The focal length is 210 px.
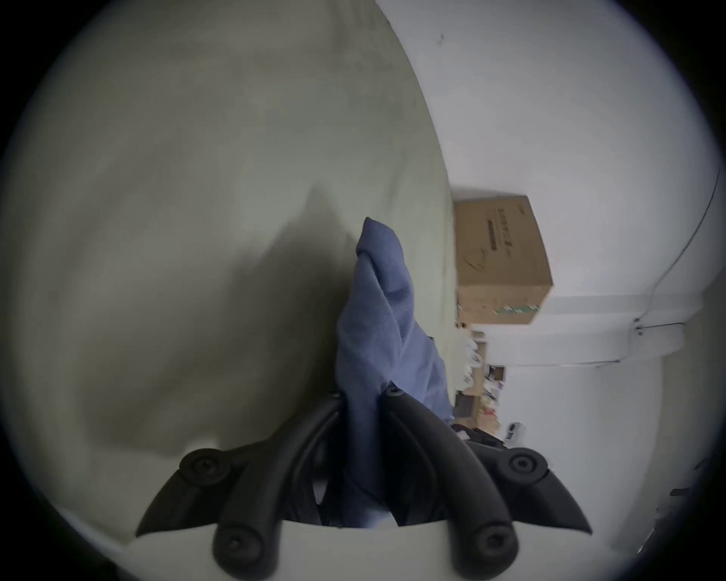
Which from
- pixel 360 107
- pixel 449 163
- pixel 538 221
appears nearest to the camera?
pixel 360 107

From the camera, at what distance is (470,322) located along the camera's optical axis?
130.5cm

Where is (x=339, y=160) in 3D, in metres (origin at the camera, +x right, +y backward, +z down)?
(-0.016, -0.132, -0.092)

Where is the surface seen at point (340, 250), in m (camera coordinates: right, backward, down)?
(-0.015, -0.137, -0.026)

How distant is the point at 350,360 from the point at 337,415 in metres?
0.026

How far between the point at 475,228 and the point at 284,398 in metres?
1.230

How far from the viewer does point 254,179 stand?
0.253 feet

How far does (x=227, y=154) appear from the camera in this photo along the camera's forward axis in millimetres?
64

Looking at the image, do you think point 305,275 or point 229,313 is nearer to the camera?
point 229,313

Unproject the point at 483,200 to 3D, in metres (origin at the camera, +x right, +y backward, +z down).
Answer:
(0.735, -1.107, -0.555)

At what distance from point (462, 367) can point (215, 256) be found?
991 mm

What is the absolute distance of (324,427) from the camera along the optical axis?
68 mm

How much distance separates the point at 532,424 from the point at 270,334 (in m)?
3.502

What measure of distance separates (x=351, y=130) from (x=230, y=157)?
12.1 cm

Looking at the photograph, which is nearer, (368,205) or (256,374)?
(256,374)

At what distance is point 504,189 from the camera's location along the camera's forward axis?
99.6 cm

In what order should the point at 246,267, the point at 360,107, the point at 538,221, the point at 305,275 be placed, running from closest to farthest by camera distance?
the point at 246,267, the point at 305,275, the point at 360,107, the point at 538,221

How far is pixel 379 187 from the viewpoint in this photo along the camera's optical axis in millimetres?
192

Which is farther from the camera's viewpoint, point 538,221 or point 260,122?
point 538,221

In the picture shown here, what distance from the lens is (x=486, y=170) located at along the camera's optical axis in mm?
933

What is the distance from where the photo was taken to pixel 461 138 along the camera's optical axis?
0.812 meters

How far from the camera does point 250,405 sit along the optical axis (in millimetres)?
77

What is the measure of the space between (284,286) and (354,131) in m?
0.147
